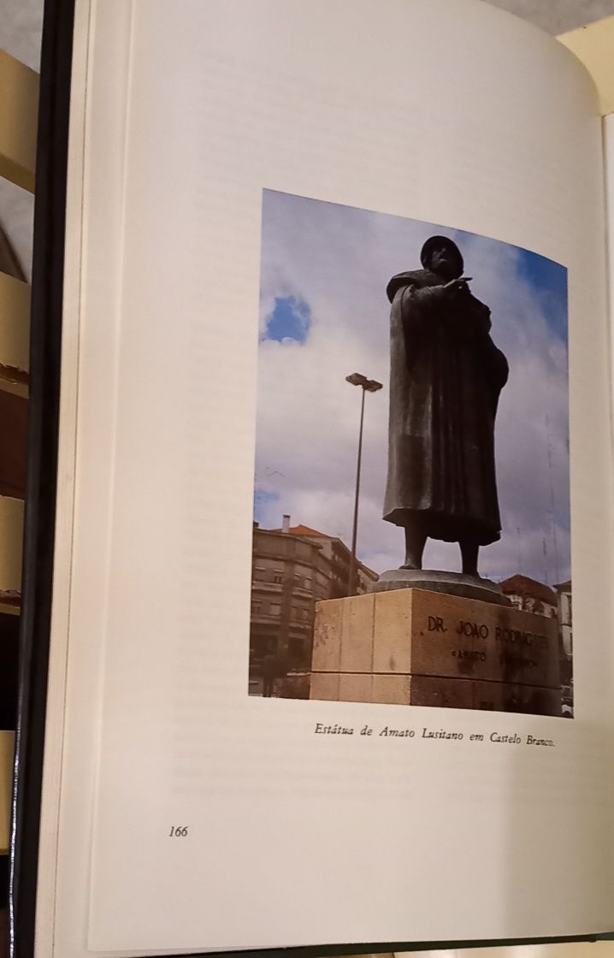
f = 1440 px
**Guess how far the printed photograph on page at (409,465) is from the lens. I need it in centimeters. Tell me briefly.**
That's 45.7cm.

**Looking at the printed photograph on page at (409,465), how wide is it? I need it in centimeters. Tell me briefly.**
roughly 9.9cm

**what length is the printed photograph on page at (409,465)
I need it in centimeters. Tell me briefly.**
Roughly 15.5cm.

